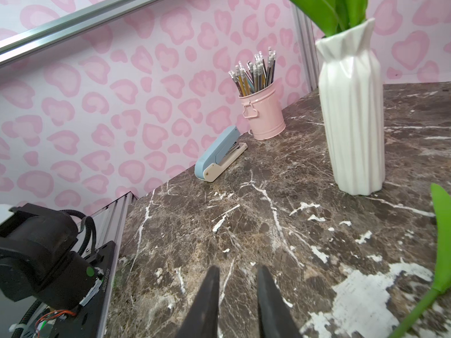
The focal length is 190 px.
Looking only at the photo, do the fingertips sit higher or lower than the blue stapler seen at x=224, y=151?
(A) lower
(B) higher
(A)

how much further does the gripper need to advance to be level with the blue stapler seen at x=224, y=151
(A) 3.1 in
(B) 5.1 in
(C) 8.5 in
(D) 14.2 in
(D)

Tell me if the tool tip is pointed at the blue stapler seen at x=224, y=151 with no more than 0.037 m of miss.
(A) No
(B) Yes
(A)

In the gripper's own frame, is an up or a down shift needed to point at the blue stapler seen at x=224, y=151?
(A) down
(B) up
(A)

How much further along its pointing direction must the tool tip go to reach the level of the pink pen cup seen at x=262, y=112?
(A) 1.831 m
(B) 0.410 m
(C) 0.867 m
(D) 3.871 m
(B)

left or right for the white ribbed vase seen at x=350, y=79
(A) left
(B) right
(B)

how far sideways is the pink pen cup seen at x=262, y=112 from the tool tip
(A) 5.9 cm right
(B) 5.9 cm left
(A)

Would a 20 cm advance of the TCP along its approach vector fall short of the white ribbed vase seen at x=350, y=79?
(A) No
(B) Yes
(A)

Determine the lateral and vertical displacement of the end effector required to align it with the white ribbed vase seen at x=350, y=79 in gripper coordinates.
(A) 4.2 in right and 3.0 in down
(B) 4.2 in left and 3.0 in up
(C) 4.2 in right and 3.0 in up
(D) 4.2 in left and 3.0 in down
(C)

